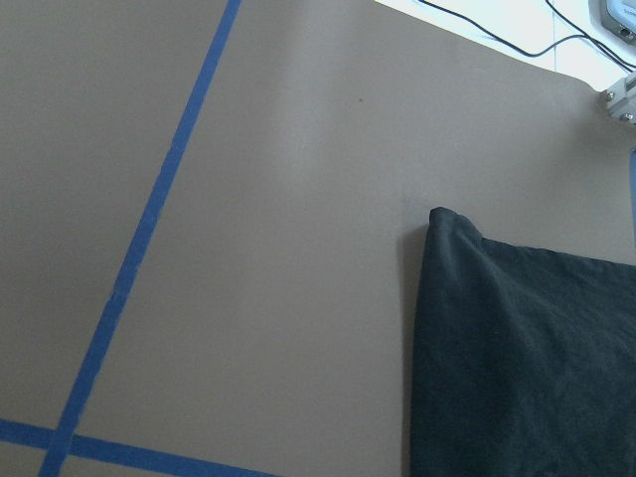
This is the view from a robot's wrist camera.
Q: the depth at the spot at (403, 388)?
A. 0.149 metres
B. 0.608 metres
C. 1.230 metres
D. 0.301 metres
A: D
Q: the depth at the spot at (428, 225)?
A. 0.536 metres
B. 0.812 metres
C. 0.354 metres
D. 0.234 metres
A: C
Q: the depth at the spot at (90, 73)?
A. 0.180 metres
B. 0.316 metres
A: B
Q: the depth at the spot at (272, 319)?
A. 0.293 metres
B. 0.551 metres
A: A
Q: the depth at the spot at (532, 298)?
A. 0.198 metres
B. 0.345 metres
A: B
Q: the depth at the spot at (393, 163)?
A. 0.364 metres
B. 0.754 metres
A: A
